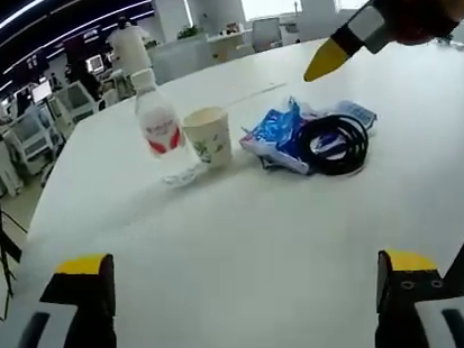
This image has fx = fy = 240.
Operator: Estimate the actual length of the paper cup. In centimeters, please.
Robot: Roughly 9.7 centimetres
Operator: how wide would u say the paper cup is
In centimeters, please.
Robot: Roughly 5.8 centimetres
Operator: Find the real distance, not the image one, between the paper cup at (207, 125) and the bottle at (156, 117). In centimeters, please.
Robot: Roughly 7.1 centimetres
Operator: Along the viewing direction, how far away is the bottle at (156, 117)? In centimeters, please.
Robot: Roughly 29.1 centimetres
